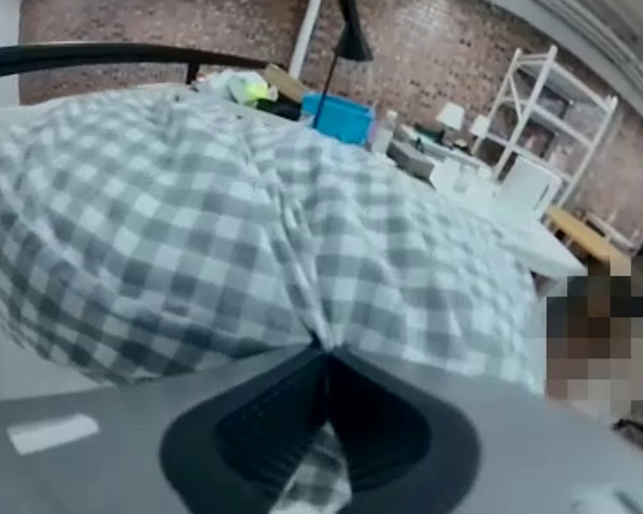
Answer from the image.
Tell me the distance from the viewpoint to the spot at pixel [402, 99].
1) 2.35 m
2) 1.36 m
1
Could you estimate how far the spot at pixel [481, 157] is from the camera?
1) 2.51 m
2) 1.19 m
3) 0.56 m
1
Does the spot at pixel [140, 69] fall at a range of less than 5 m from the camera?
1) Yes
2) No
1
